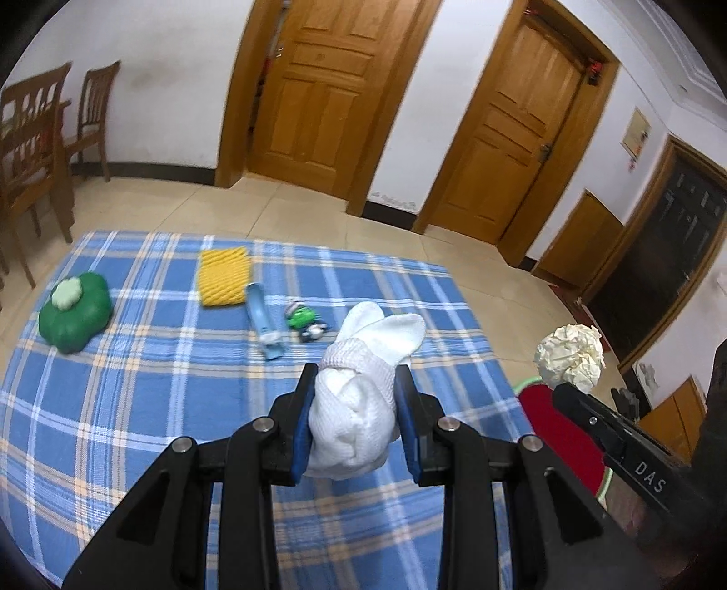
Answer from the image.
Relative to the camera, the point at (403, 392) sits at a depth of 0.3 ft.
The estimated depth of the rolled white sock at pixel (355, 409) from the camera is 0.3 ft.
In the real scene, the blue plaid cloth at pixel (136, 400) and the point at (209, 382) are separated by 0.2 ft, point to point.
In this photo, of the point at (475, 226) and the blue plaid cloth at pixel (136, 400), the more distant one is the point at (475, 226).
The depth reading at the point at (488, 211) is 6.4 ft.
